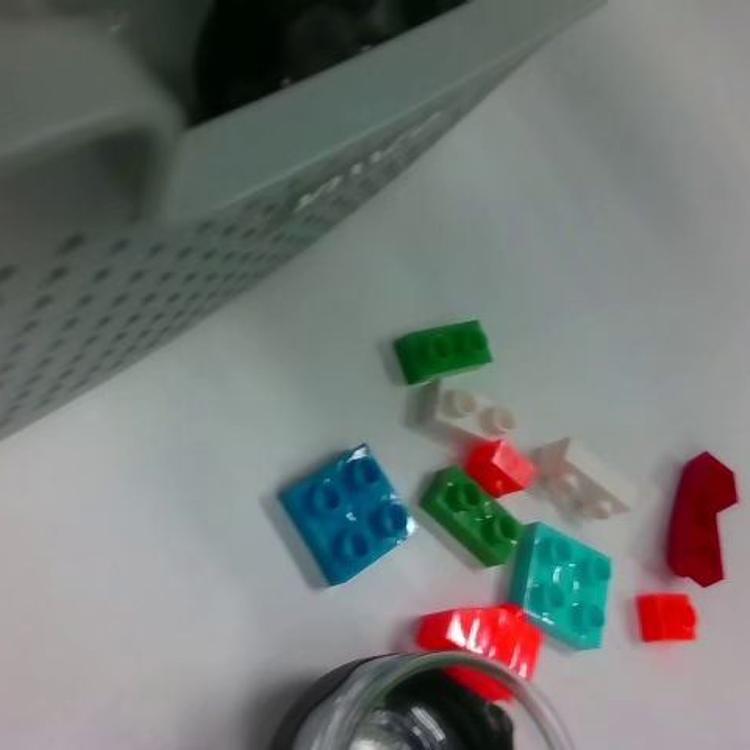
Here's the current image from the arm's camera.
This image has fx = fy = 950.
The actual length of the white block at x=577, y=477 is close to 3 centimetres.
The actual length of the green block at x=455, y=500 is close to 3 centimetres.
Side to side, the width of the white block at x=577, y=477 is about 2 centimetres.
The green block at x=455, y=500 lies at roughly 29 centimetres from the camera.
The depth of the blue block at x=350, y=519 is 27 centimetres.
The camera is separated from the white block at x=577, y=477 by 32 centimetres.
